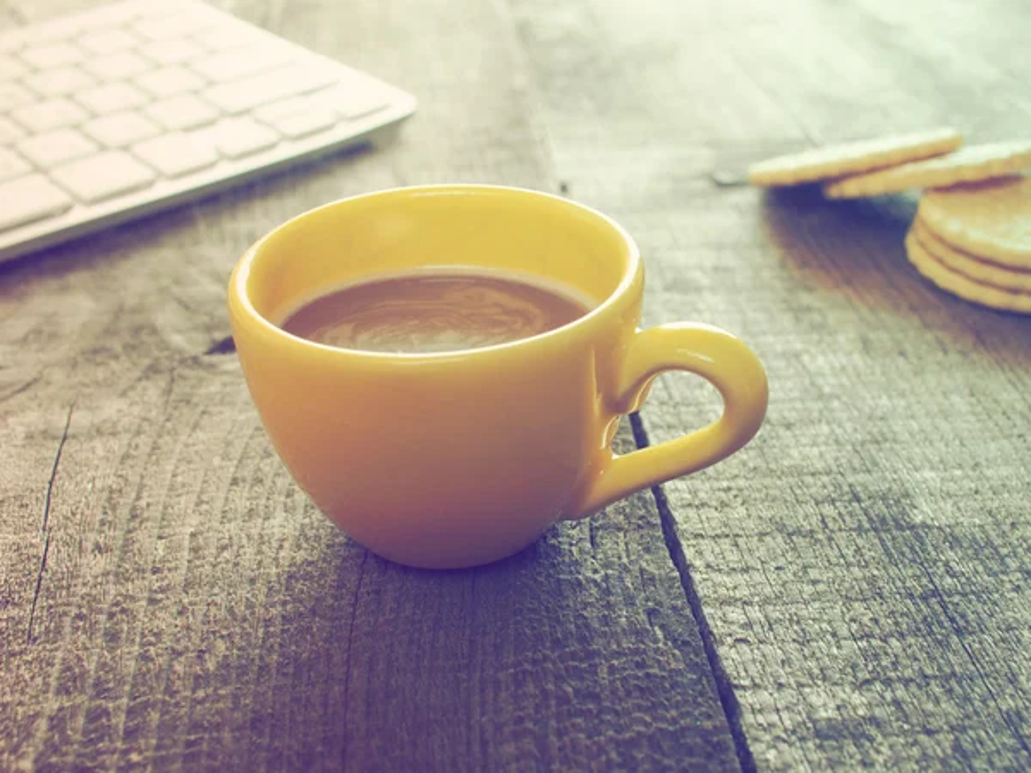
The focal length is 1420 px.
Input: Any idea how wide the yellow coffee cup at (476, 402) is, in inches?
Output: approximately 4.2 inches
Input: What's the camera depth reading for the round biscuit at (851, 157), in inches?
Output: approximately 17.7 inches
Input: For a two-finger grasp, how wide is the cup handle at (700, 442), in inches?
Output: approximately 1.1 inches
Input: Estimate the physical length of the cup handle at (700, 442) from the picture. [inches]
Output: approximately 1.9 inches
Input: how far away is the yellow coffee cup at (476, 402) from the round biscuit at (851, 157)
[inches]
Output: approximately 9.0 inches
